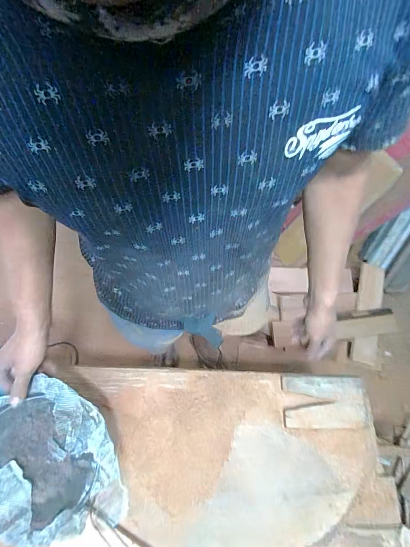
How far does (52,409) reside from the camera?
541 millimetres

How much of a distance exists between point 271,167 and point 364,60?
0.090 m

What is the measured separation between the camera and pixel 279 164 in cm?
24.2

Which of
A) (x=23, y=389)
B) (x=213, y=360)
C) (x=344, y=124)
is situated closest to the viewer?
(x=344, y=124)

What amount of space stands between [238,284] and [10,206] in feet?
1.135

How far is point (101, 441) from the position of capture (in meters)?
0.534

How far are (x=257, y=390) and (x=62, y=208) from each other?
67.2cm

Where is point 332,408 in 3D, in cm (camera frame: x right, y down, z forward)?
(31.1, 33.0, 74.1)

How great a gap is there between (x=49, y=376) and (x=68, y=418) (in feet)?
0.268

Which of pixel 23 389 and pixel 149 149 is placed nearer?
pixel 149 149

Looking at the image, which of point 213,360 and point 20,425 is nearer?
point 20,425

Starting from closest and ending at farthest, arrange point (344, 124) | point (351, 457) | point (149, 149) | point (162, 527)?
point (149, 149)
point (344, 124)
point (162, 527)
point (351, 457)

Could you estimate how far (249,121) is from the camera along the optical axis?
0.686 feet

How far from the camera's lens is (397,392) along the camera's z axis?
4.316 ft

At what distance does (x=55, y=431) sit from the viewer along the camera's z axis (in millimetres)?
534

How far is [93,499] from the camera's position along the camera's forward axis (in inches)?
19.76

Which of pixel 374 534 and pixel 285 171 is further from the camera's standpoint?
pixel 374 534

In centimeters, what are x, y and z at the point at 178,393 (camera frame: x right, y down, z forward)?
(-6.5, 29.6, 75.0)

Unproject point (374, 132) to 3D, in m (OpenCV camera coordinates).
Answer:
(0.177, -0.147, 0.318)

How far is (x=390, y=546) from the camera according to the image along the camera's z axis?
26.15 inches

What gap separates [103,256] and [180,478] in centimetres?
57.0

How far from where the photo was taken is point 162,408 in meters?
0.728

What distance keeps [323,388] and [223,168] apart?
702 millimetres
